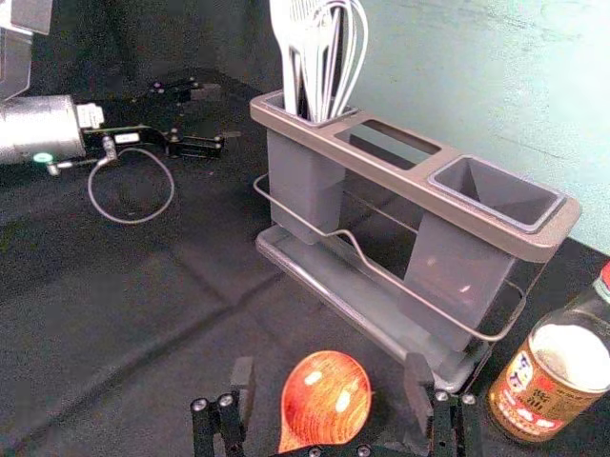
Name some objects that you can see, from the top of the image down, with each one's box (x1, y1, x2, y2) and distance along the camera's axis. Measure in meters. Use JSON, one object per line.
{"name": "gray utensil holder rack", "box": [251, 91, 580, 391], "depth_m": 0.199}
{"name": "glass sauce bottle", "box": [487, 264, 610, 443], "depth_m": 0.211}

